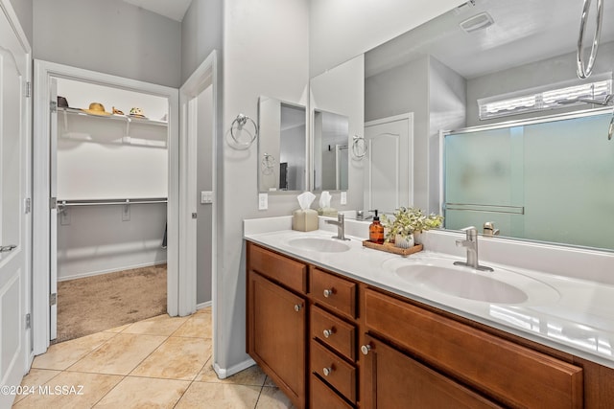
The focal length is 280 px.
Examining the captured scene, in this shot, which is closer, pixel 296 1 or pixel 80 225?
pixel 296 1

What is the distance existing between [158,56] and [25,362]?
246 cm

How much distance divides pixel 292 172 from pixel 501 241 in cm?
137

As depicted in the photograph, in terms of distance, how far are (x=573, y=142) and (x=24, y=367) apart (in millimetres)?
3058

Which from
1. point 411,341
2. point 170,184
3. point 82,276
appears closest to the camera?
point 411,341

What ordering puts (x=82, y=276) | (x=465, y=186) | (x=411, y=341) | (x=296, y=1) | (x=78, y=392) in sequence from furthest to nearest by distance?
1. (x=82, y=276)
2. (x=296, y=1)
3. (x=78, y=392)
4. (x=465, y=186)
5. (x=411, y=341)

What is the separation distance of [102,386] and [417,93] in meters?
2.50

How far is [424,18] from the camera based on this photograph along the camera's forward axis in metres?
1.48

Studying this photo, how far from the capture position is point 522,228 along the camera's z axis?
1.14 meters

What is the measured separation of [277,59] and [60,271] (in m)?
3.65

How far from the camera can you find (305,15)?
7.18 ft

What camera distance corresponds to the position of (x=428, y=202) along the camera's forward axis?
144 cm

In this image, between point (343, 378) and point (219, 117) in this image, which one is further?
point (219, 117)

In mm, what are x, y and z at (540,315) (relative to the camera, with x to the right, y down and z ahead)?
(569, 271, 683)

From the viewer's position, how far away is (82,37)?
2164 mm

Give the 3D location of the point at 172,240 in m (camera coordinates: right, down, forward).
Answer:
(-1.23, 0.33, 2.55)

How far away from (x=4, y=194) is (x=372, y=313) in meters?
1.85

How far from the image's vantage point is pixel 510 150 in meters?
1.16

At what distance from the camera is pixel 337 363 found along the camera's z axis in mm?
1126

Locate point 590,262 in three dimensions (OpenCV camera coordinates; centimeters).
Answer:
(95, 20, 94)

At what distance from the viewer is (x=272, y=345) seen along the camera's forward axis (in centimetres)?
155

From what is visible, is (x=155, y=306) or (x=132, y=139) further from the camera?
(x=132, y=139)

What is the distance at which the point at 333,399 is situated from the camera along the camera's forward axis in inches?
45.2
